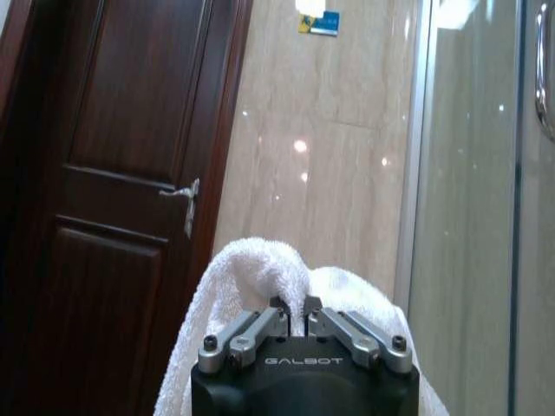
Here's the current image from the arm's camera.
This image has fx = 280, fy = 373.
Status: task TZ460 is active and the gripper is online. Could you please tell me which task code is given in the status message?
TZ460
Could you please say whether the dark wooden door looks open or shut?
The dark wooden door appears to be shut.
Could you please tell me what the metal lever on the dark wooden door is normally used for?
Opening the door
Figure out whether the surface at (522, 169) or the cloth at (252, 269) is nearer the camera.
The cloth at (252, 269).
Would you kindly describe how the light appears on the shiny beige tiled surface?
Several bright spots of light are reflected on the beige tiles.
